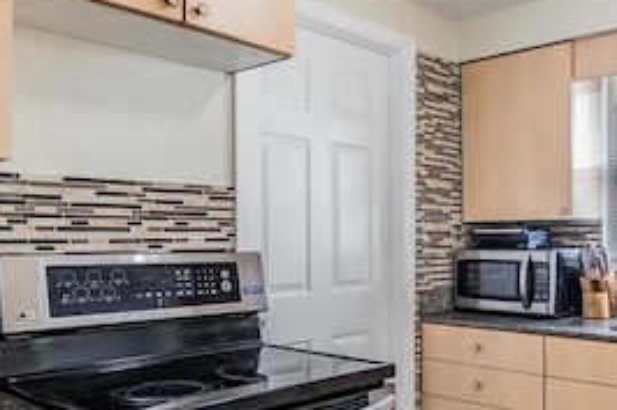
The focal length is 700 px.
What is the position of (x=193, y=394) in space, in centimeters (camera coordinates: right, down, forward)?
(-23, 41, 153)

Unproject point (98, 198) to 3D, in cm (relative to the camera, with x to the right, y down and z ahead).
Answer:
(-58, -1, 213)

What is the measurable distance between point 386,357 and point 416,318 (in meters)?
0.22

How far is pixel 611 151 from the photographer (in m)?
2.96

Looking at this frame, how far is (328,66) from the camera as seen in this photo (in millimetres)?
2838

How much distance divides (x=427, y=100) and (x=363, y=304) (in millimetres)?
974

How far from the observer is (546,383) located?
250cm

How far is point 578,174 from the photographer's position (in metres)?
2.93

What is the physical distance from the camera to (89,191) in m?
2.12

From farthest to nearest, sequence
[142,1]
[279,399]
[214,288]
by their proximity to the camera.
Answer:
[214,288], [142,1], [279,399]

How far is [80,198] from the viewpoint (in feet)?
6.89

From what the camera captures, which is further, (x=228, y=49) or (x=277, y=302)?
(x=277, y=302)

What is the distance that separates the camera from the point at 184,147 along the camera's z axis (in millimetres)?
2333

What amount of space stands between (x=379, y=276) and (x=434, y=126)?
0.75 metres

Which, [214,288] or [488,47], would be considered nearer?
[214,288]

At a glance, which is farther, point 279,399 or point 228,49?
point 228,49

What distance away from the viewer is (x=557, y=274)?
274 centimetres

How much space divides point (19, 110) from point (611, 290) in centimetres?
221

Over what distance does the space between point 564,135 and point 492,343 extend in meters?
0.95

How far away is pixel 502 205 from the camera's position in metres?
3.11

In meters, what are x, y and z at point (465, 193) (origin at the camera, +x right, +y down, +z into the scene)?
(0.75, -0.05, 3.28)

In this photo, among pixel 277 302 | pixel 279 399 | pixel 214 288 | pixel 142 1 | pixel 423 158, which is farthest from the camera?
pixel 423 158

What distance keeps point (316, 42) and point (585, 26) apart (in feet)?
3.70
